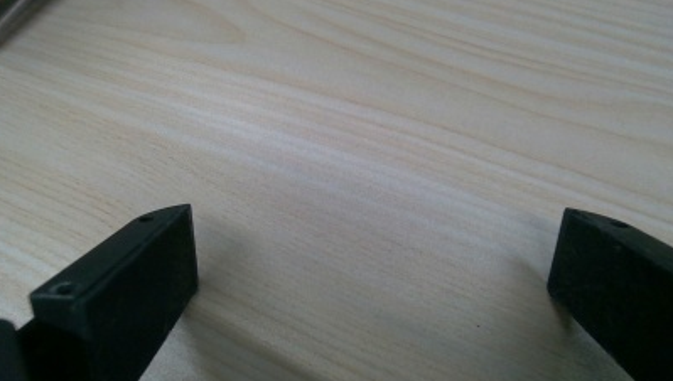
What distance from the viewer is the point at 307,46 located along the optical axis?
0.446 ft

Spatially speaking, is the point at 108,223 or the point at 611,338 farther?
the point at 108,223

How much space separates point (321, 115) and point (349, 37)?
0.04m

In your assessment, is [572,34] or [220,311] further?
[572,34]

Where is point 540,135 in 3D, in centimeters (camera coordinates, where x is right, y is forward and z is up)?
(6.6, 11.8, 1.8)

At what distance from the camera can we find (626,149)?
116 mm

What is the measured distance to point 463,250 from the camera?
0.10 metres

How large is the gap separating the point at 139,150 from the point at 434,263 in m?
0.10

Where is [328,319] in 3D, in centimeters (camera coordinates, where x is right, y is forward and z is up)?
(-0.2, 9.2, -3.2)

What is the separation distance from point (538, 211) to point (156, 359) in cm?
10.9

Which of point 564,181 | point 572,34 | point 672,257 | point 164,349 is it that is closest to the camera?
point 672,257

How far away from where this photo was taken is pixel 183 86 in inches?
4.97

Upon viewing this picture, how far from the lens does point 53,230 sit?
10.2cm

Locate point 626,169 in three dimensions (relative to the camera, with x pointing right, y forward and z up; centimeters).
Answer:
(8.9, 11.2, 0.7)

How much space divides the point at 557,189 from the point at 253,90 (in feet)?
0.33

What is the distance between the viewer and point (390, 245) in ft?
0.33

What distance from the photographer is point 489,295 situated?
95mm

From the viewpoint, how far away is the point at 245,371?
0.09 meters

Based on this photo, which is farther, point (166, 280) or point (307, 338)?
point (307, 338)

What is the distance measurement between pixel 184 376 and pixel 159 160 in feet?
0.20

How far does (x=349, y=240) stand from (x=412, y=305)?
0.02m

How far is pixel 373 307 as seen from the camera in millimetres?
93

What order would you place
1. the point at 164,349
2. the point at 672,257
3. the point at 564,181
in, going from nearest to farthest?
the point at 672,257, the point at 164,349, the point at 564,181
